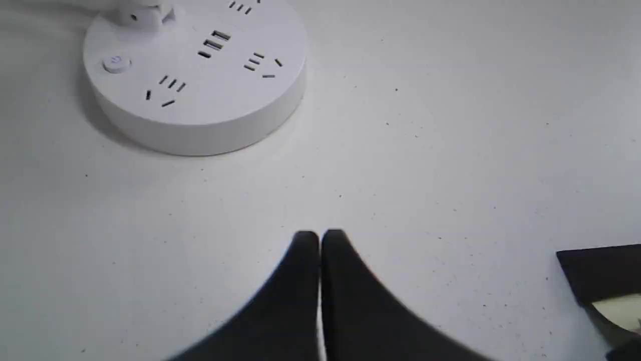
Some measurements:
the fan @ 600,275 separation from fingertips = 8.8 inches
